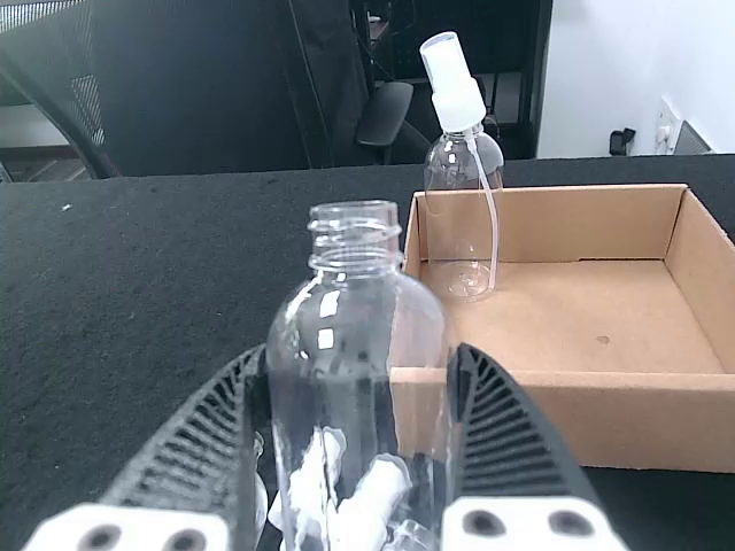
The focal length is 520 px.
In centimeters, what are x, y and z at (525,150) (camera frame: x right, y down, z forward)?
(52.6, -38.2, 167.5)

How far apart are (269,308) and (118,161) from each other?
2.058 feet

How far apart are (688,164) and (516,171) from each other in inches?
5.05

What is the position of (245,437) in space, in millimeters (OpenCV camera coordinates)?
(-21, 31, 95)

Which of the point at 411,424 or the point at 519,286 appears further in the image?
the point at 519,286

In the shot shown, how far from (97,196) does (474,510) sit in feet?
1.81

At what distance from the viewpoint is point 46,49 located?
0.77 m

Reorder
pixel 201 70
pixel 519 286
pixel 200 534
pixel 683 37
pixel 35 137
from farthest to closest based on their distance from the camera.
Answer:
1. pixel 35 137
2. pixel 683 37
3. pixel 201 70
4. pixel 519 286
5. pixel 200 534

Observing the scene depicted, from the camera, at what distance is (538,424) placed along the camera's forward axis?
0.10 m

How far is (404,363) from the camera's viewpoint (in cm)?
11.0

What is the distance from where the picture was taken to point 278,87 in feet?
2.44

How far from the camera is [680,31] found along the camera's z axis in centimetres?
121.1

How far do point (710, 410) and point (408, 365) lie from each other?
0.15 metres

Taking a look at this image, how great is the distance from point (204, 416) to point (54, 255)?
16.77 inches

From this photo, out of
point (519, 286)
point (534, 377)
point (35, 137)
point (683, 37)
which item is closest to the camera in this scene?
point (534, 377)

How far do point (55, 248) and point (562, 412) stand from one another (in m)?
0.44

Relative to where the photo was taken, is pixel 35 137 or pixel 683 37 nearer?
pixel 683 37

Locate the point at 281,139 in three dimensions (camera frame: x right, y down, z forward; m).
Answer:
(-0.122, -0.200, 0.796)

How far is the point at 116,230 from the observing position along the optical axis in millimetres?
471

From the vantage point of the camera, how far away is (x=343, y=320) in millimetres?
111

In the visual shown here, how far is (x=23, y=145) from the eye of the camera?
2.23m

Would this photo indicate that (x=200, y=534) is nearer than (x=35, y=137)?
Yes

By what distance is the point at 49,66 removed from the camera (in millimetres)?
778
